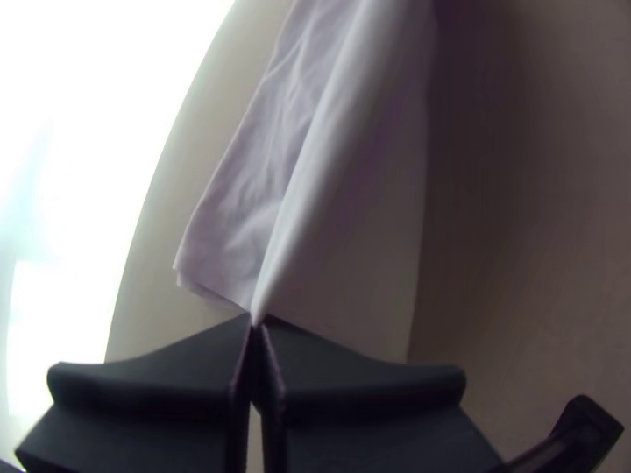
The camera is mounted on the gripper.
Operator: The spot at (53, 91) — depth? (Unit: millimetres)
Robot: It's 296 mm away.
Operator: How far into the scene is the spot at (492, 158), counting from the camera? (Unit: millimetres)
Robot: Roughly 189 mm from the viewpoint.
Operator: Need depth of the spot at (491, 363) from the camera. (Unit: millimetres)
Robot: Close to 162 mm.
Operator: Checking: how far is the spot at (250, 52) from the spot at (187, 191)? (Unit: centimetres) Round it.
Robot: Roughly 20 cm.
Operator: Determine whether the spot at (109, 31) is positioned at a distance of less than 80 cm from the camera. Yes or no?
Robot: yes
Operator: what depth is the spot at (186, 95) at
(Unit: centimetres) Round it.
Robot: Roughly 37 cm from the viewpoint.
